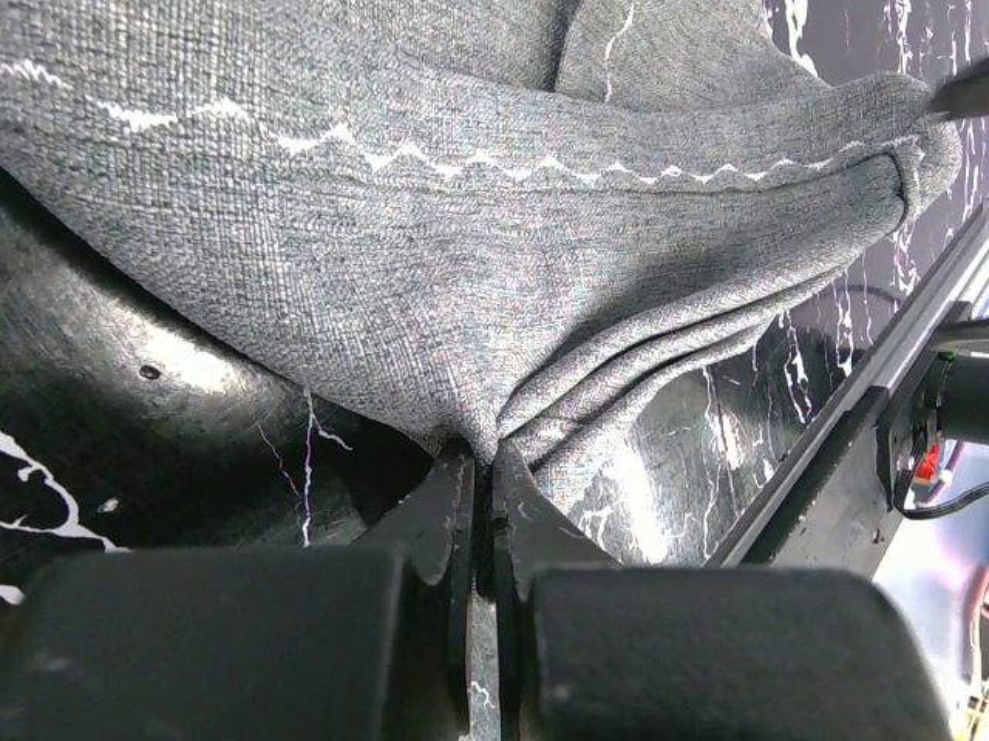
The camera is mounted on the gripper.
fingertips to the large dark charcoal-grey cloth napkin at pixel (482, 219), forward component along the approach axis only in cm? Return JSON.
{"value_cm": 3.7}
